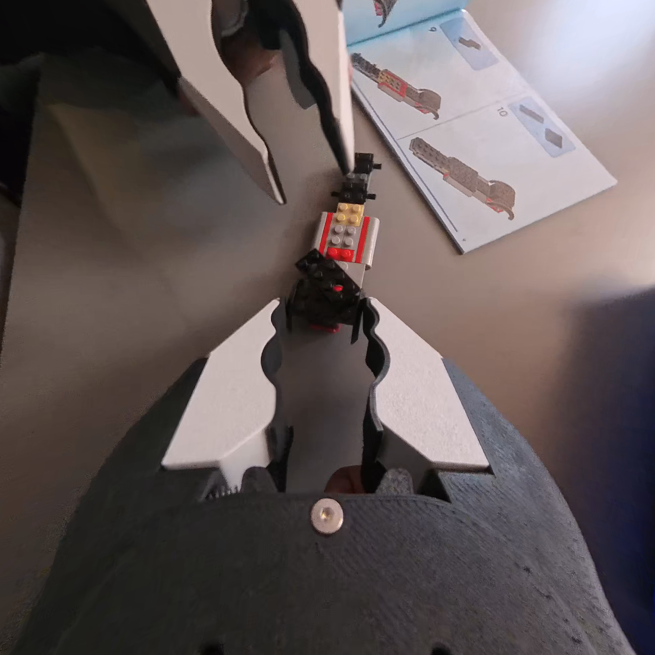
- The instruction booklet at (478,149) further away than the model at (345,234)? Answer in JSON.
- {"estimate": true}
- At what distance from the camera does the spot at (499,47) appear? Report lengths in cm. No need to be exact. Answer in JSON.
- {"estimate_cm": 22}
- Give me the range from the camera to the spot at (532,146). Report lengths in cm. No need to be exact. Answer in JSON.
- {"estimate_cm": 20}
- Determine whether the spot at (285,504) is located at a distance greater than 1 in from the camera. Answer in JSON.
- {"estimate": true}
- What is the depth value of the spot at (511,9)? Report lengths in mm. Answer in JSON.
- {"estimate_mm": 237}
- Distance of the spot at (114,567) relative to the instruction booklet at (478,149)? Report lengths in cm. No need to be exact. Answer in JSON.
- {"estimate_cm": 27}
